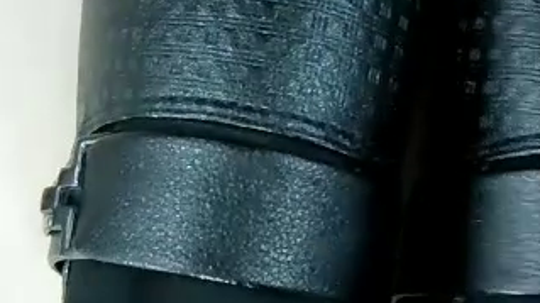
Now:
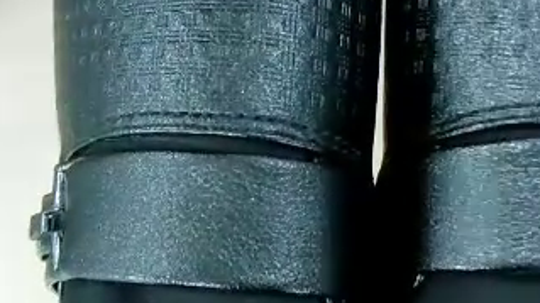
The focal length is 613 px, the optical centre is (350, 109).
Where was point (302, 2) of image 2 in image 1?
moved
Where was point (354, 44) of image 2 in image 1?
moved
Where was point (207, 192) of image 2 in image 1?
moved
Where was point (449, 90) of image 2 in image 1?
moved
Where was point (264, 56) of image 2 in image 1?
moved
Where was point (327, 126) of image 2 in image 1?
moved
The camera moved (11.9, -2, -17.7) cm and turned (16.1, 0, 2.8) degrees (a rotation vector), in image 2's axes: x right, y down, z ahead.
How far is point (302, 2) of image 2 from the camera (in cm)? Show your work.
In image 1: it moved, so can't triangulate
Depth by eye ≈ 10.0 cm
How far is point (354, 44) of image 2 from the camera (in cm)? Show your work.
In image 1: it moved, so can't triangulate
Depth by eye ≈ 10.6 cm
